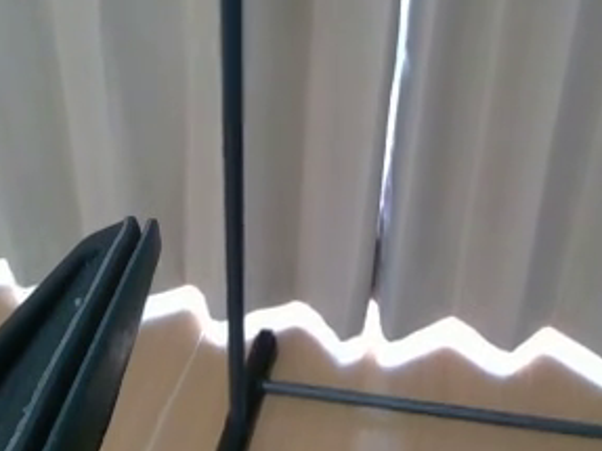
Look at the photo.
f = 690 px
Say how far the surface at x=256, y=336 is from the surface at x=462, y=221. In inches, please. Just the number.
15.2
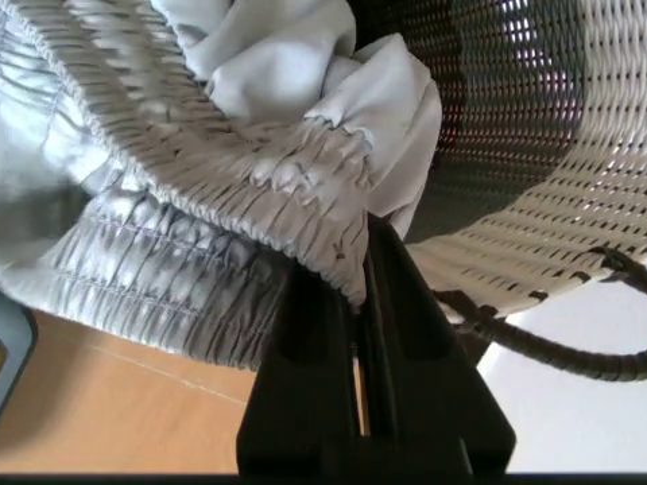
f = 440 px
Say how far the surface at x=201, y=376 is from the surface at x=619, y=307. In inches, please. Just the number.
26.8
